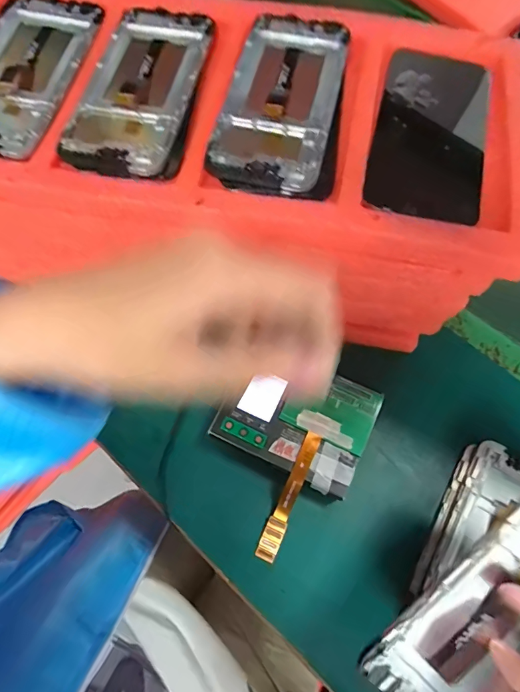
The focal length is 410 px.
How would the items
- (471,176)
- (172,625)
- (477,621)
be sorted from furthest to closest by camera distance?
(172,625)
(471,176)
(477,621)

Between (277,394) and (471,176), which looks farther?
(277,394)

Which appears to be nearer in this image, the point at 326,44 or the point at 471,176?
the point at 471,176

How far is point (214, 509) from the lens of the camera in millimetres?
353

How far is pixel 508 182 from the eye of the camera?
0.262m

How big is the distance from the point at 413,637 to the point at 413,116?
0.334 m

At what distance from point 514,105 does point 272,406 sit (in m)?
0.289

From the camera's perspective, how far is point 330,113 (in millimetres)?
276

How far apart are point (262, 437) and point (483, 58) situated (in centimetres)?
34.2

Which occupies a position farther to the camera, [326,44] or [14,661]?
[326,44]

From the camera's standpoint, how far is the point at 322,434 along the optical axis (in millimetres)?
343

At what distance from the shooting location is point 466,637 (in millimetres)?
241

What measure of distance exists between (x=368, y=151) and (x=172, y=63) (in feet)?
0.529

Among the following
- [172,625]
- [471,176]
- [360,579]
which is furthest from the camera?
[172,625]

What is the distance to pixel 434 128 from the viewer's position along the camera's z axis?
27.9cm

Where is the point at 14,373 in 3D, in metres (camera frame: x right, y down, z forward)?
(-0.099, 0.011, 0.163)

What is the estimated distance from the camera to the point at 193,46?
0.305 m

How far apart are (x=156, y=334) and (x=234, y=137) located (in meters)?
0.185

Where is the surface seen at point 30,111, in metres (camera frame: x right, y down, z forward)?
(-0.160, -0.164, 0.284)

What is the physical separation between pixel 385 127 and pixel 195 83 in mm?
139

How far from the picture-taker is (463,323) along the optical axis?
1.352 ft

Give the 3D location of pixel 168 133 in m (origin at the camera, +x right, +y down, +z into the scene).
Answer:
(-0.062, -0.143, 0.274)

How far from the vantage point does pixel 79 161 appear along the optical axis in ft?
0.881
